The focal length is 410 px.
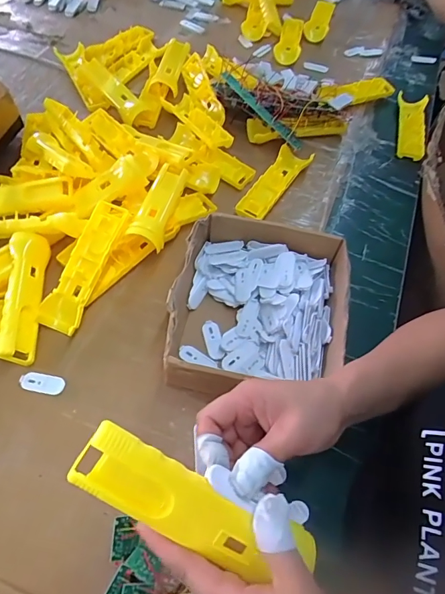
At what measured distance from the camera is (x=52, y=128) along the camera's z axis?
0.64 m

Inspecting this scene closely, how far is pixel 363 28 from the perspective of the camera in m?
0.89

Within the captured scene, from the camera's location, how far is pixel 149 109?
26.72 inches

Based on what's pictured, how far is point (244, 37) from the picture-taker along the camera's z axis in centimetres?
85.9

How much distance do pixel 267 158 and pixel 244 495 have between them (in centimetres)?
53.8

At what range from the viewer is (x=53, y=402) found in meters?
0.44

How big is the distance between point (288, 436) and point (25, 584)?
0.28 m

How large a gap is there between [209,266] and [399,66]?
0.63 meters

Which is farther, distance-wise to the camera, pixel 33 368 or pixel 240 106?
pixel 240 106

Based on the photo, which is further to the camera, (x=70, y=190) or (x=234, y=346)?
(x=70, y=190)

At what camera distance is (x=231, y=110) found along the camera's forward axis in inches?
27.24

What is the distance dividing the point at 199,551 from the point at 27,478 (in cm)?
22.7

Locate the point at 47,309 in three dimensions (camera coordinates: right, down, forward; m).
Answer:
(-0.205, 0.015, 0.479)

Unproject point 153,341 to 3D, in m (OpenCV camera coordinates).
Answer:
(-0.084, 0.054, 0.494)

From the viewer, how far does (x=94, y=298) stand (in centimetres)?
50.3

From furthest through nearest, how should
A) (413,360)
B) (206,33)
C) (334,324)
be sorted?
(206,33) > (334,324) > (413,360)

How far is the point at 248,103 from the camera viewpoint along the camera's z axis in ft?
2.13

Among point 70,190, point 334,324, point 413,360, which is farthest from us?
point 70,190

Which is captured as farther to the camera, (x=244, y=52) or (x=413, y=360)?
(x=244, y=52)

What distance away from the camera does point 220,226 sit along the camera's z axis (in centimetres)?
51.8

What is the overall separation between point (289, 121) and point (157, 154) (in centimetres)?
23.1

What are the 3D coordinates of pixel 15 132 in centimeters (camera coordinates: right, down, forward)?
(-33.4, -26.5, 66.0)

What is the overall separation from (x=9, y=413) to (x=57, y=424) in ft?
0.18
